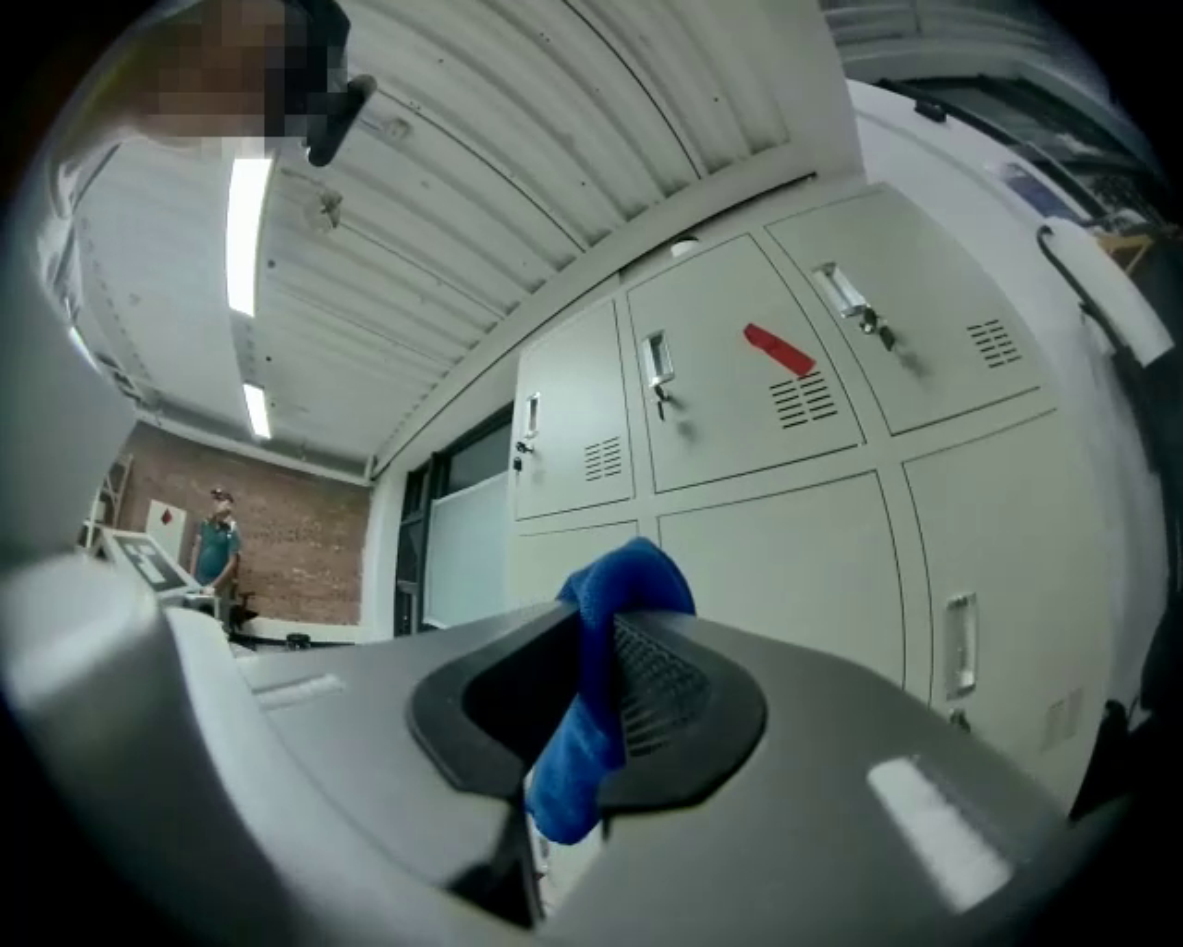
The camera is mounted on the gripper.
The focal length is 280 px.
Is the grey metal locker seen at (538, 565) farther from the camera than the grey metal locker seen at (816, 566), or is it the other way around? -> grey metal locker seen at (538, 565)
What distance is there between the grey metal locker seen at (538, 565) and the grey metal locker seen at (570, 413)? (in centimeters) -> 27.5
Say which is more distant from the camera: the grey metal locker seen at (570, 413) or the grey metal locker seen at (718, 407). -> grey metal locker seen at (570, 413)
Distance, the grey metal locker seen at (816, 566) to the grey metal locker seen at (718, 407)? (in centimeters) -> 22.1
